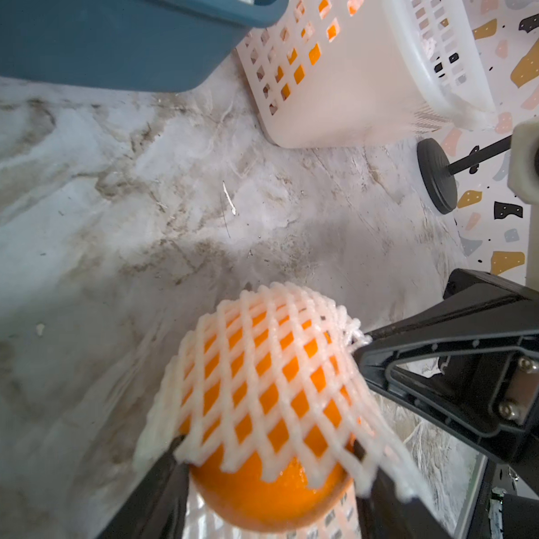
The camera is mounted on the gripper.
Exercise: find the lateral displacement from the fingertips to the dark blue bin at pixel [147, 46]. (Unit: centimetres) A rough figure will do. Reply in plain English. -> The lateral move that lines the hand up with the dark blue bin at pixel [147, 46] is 5 centimetres to the left.
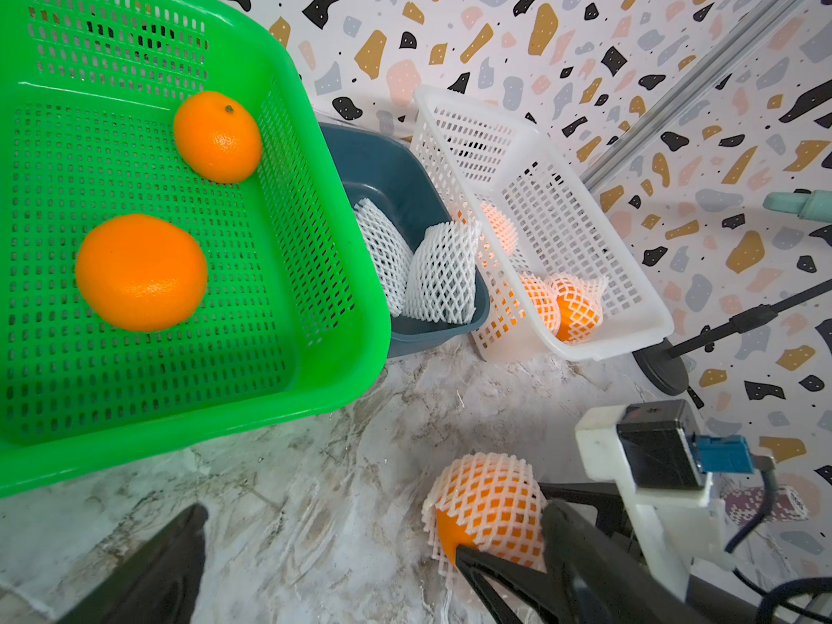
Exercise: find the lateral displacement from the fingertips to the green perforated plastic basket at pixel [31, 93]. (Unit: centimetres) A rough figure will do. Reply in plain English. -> The lateral move that lines the hand up with the green perforated plastic basket at pixel [31, 93] is 28 centimetres to the left.
